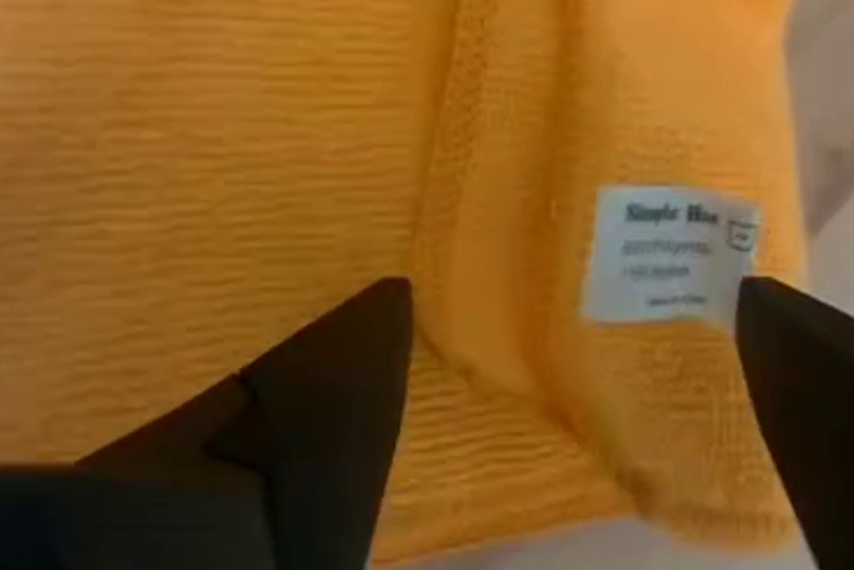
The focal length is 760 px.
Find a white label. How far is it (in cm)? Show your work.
Location: (673, 257)
Edge pixels: (669, 320), (674, 187)
Apparent size = sqrt((674 - 669)^2 + (320 - 187)^2) = 133 px
Physical size ≈ 2.0 cm
Distance from the camera = focal length * physical size / apparent size = 760 * 2.0 / 133 = 11.4 cm
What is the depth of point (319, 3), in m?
0.114
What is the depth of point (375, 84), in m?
0.117
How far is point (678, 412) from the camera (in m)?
0.116
